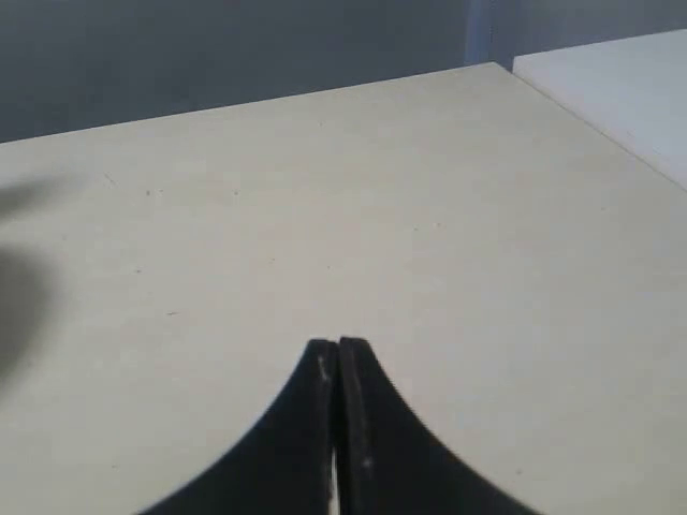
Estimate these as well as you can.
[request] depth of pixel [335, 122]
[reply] 0.585 m.
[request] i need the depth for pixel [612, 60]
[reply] 0.646 m.
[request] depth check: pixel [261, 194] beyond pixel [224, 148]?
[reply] No.
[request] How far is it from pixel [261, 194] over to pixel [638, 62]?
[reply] 0.484 m.
